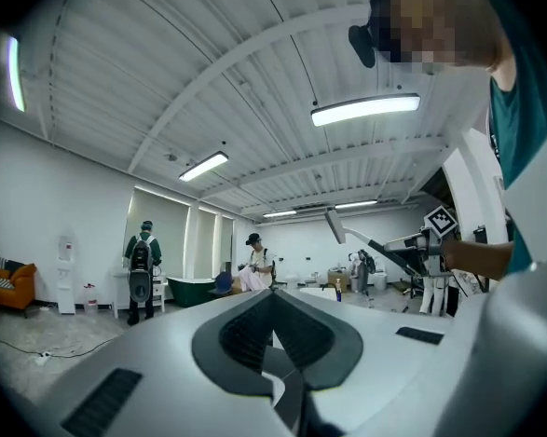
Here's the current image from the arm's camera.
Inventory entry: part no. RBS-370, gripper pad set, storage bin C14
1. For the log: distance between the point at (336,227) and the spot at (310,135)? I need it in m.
approximately 1.96 meters
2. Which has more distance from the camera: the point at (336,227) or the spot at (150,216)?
the spot at (150,216)
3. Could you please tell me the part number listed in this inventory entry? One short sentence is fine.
The part number is RBS-370.
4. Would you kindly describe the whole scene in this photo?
This is a wide-angle view of a large indoor space with white walls and a ribbed white ceiling, with a dark gripper in the foreground. Several people are in the room, including one close to the camera on the right and two further back wearing caps. There is also an orange seat on the left, a dark green tub-like object, and assorted equipment towards the back.
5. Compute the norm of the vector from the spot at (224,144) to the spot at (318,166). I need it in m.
approximately 1.58 meters
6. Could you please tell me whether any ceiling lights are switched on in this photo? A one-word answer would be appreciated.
Yes
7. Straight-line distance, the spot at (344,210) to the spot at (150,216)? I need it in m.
approximately 5.73 meters
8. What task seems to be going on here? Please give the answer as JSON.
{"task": "people working with hand-held or robotic gripper equipment, possibly to record demonstrations; the exact task is unclear", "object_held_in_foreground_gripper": null}
